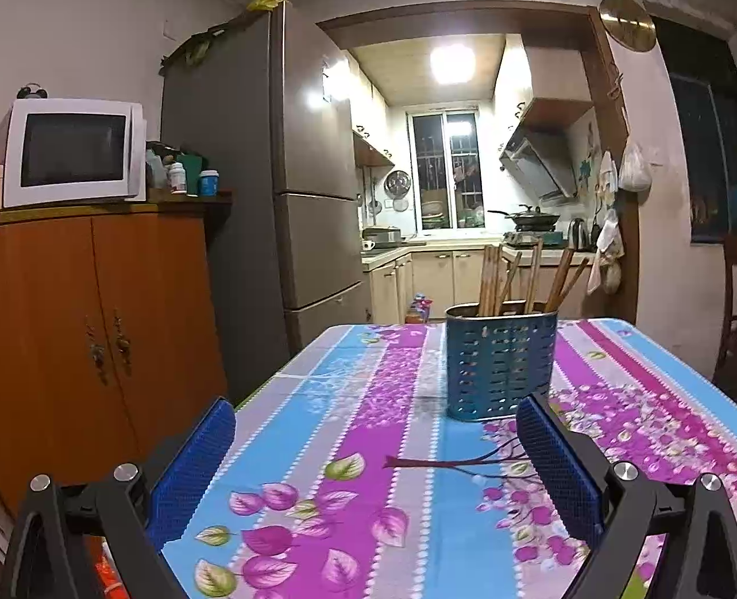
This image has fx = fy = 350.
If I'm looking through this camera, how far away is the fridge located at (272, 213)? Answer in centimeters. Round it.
roughly 101 centimeters
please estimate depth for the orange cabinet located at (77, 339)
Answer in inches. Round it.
roughly 22 inches
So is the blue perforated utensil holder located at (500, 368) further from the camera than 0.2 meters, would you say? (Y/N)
Y
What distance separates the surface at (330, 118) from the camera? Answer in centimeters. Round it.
roughly 122 centimeters
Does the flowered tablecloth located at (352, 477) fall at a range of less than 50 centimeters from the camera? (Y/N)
Y
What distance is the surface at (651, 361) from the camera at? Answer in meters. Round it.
roughly 0.49 meters
